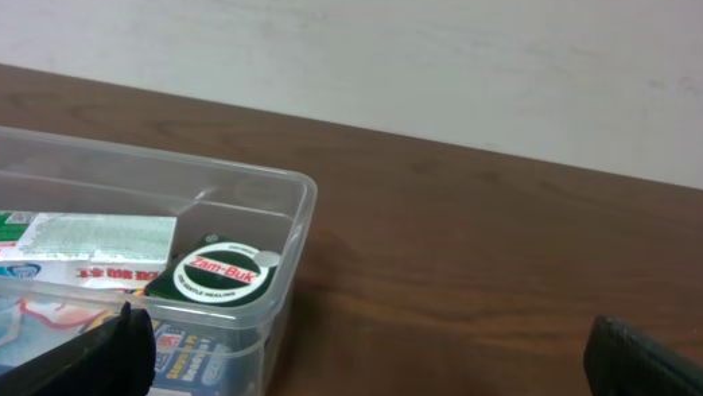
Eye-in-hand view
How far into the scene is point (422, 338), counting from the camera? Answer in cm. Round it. 31 centimeters
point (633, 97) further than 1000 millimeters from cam no
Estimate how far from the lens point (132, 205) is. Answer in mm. 326 millimeters
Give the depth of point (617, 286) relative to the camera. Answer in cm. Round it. 37 centimeters
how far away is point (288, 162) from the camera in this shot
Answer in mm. 502 millimeters
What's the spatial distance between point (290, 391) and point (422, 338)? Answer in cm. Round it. 10 centimeters
